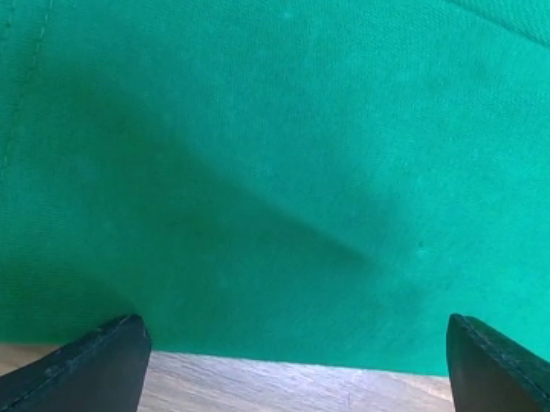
Question: Camera-to-surface at (544, 240) range?
1: 3.5 in 2: 7.3 in 3: 1.7 in 4: 15.0 in
Answer: 2

Question: how far apart the surface at (3, 35) and the surface at (93, 48)
1: 1.2 in 2: 3.6 in 3: 0.7 in 4: 2.1 in
Answer: 3

Question: Of the surface at (408, 165) and the surface at (543, 325), is the latter farther from the camera?
1: Yes 2: No
Answer: 1

Question: Along the viewing direction, how far away is the surface at (497, 280)?
1: 31.7 in 2: 3.5 in 3: 15.2 in 4: 7.3 in
Answer: 4

Question: in the picture how much farther away the surface at (379, 309) is than the surface at (3, 35)
1: 0.6 in 2: 3.2 in 3: 1.8 in 4: 1.0 in
Answer: 3

Question: How distant is the surface at (544, 240) from the surface at (497, 280)?
1: 1.3 in 2: 0.8 in
Answer: 2

Question: Give me the range from the camera to the surface at (93, 48).
1: 5.4 in 2: 20.4 in 3: 10.5 in
Answer: 1

Question: Based on this photo, what's the distance between the surface at (543, 325) and the surface at (379, 309)?
1: 8.2 in 2: 2.5 in 3: 1.4 in 4: 4.6 in
Answer: 2

